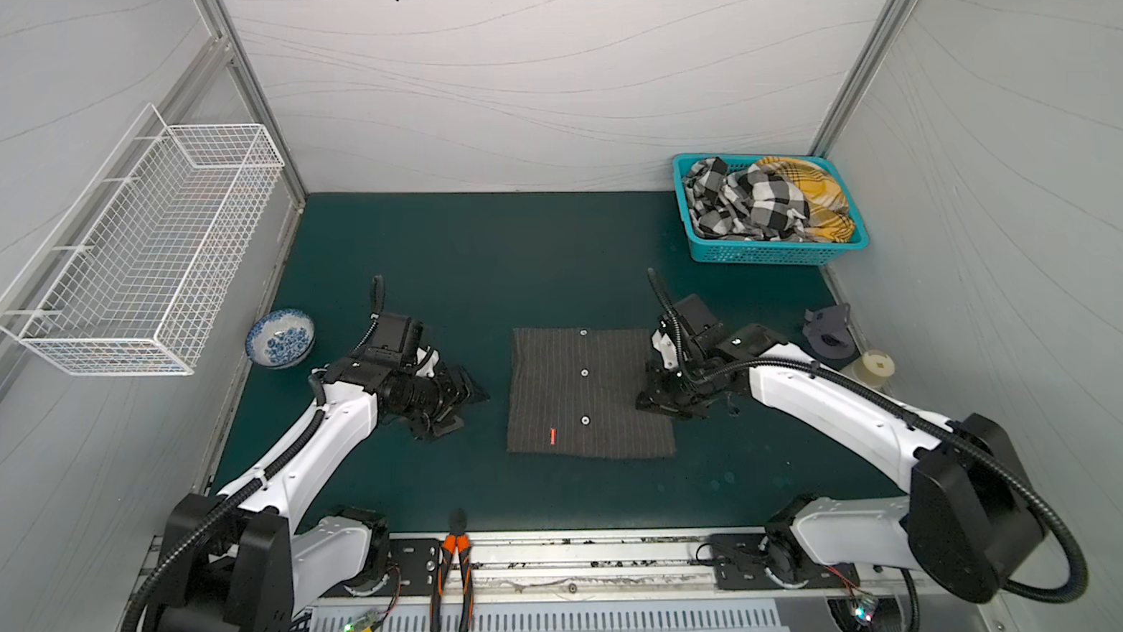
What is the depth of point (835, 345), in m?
0.975
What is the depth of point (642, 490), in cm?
82.0
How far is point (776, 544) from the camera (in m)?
0.668
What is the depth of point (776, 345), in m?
0.604
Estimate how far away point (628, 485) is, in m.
0.827
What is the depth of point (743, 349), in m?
0.619
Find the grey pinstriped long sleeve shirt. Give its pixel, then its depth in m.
(563, 403), 0.881 m
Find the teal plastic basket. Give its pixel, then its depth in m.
(703, 251), 1.072 m
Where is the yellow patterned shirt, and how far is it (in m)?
(826, 204), 1.083 m
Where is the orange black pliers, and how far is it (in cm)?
(458, 540), 76.6 cm
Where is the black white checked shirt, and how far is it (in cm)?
(755, 202), 105.1 cm
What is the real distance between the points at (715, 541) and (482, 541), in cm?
34.4
